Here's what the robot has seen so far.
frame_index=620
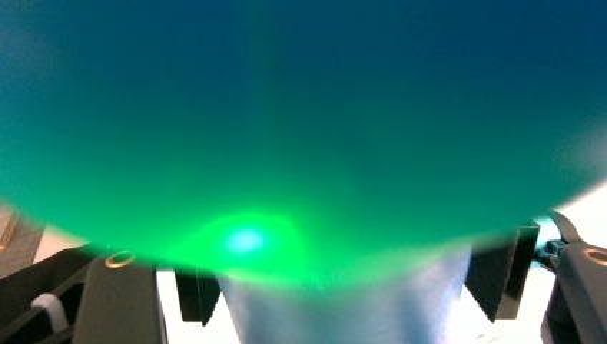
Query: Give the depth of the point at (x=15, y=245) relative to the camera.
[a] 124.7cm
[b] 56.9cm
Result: a
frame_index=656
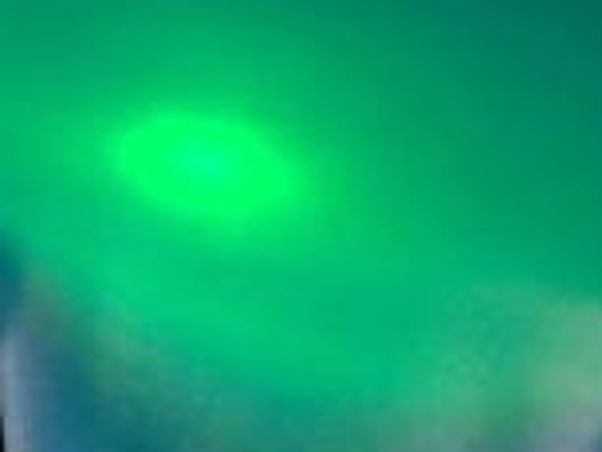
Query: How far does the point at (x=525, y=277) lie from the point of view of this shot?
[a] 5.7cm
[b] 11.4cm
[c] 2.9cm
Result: a
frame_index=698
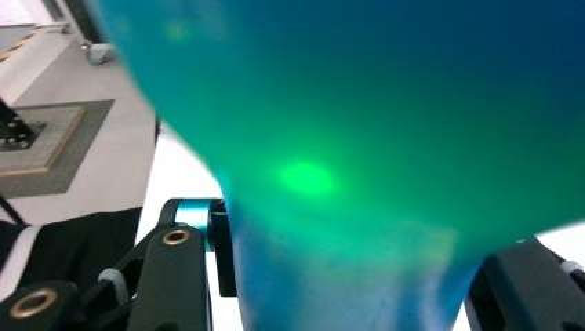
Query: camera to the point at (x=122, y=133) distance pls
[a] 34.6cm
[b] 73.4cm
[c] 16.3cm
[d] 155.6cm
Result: d
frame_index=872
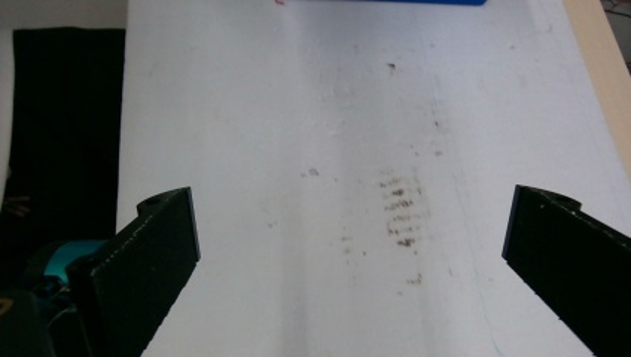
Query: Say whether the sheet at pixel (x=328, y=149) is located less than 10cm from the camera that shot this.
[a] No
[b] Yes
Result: a
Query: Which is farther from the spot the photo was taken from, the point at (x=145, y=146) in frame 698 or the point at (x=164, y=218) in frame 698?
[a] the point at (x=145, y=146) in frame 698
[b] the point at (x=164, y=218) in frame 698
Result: a
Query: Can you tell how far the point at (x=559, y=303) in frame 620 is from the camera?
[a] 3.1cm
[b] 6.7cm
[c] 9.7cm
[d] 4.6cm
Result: b
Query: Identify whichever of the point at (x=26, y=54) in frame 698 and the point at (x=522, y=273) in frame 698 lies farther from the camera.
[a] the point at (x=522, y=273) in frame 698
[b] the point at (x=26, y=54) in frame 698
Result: b
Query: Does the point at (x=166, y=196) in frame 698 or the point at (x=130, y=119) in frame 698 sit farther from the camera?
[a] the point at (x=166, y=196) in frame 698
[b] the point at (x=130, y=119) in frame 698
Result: b
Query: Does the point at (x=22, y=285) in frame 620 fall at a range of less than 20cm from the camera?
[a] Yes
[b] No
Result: b
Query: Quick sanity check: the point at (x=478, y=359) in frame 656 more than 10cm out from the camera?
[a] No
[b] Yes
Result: a
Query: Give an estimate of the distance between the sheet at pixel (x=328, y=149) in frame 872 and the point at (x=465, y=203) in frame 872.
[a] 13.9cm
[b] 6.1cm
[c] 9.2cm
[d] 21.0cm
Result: a
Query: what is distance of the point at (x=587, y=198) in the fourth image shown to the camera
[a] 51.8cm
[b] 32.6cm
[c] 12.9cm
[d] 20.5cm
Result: b
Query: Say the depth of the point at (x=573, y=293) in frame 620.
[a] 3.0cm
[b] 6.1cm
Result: b
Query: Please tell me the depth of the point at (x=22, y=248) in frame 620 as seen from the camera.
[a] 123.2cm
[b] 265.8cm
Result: a
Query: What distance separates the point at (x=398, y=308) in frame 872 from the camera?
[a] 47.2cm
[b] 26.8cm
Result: b
